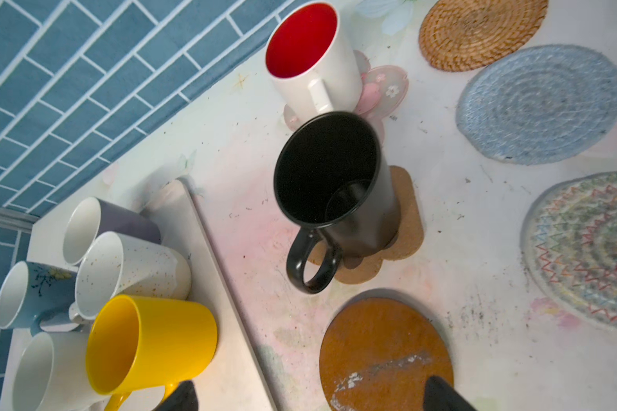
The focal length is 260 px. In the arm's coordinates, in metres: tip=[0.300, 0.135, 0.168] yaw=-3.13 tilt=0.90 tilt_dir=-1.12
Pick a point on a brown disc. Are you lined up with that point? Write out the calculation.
Brown disc: pixel (385, 369)
Spot straight below the gripper: (389, 358)
Error right in the picture: about -0.005 m
Error up in the picture: about -0.008 m
Picture right, in the arm's axes = (cos(yaw), sin(yaw)) = (cos(-3.13), sin(-3.13)) = (-1.000, -0.012)
Picture up, in the arm's axes = (-sin(yaw), cos(yaw)) = (0.012, -1.000)
Move = error right * picture right + error up * picture up = -0.005 * (-1.000, -0.012) + (-0.008) * (0.012, -1.000) = (0.005, 0.008) m
New position = tip + move = (0.300, 0.135) + (0.005, 0.008) = (0.305, 0.143) m
Distance to move = sqrt(0.005^2 + 0.008^2) = 0.009 m
Lined up (within 0.02 m)? 0.009 < 0.02, so yes
